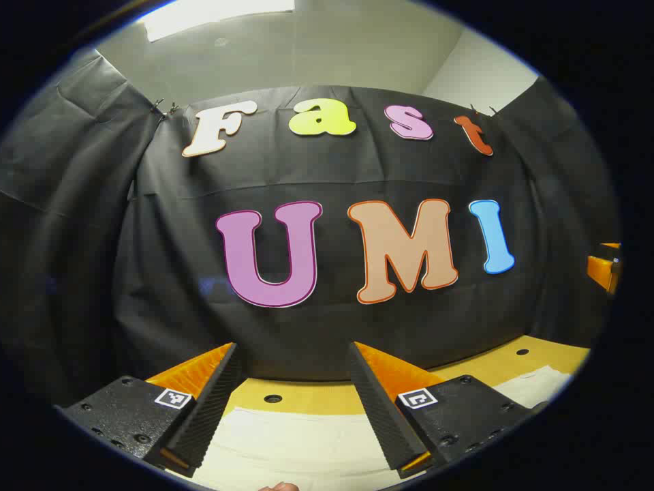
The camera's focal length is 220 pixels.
When you look at this photo, can you tell me which of the two, the spot at x=360, y=367 or the spot at x=300, y=307, is positioned farther away from the camera that took it?
Answer: The spot at x=300, y=307
From this vantage point, how far off is the bench at x=324, y=398? Round it.
Answer: 49 cm
Could you estimate how much farther the spot at x=281, y=108 is from the camera than the spot at x=193, y=344? Round it.
Answer: 14 cm
distance camera the spot at x=264, y=399
Round it.
Answer: 47 cm
Looking at this photo, what's the depth of the spot at x=171, y=215? Round it.
Answer: 56 cm
